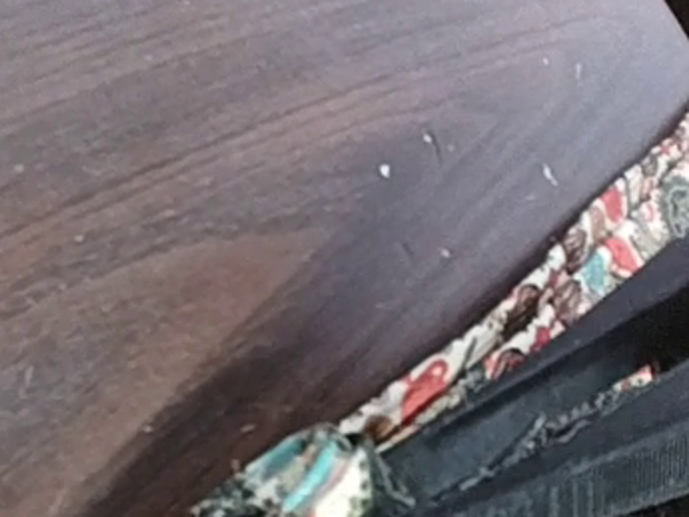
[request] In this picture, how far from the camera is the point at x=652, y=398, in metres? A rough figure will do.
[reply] About 0.08 m.
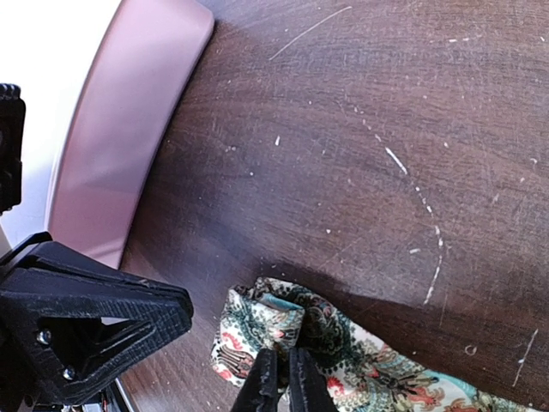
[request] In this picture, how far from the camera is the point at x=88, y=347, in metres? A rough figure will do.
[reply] About 0.10 m.
